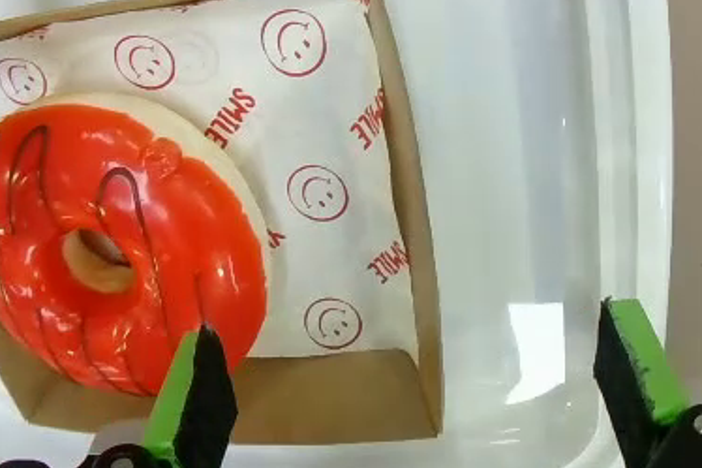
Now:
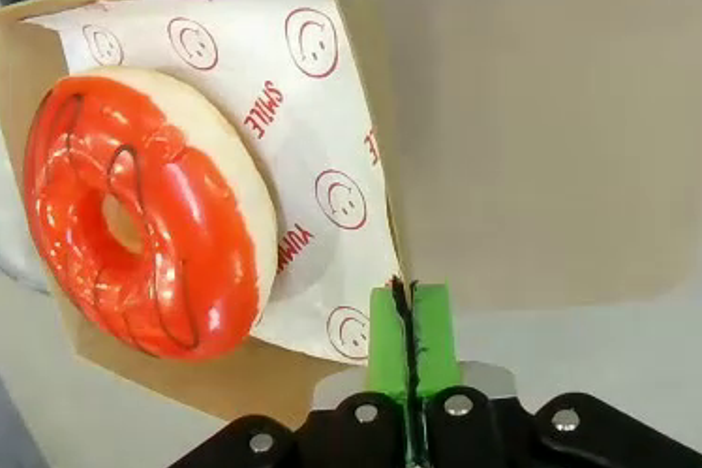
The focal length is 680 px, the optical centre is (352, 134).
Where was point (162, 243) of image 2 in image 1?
moved
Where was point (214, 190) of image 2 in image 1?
moved
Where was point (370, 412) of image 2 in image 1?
on the gripper
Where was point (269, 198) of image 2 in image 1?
moved
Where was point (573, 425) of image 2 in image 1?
on the gripper
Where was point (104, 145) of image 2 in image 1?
moved
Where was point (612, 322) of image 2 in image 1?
out of view
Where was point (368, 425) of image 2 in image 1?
on the gripper
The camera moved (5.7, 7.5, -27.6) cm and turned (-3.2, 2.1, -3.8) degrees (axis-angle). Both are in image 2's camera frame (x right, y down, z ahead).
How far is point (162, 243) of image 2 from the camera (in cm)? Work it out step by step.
Same point in image 1: it moved, so can't triangulate
Depth ≈ 16.1 cm
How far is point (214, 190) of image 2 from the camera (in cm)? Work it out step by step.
Same point in image 1: it moved, so can't triangulate
Depth ≈ 16.1 cm
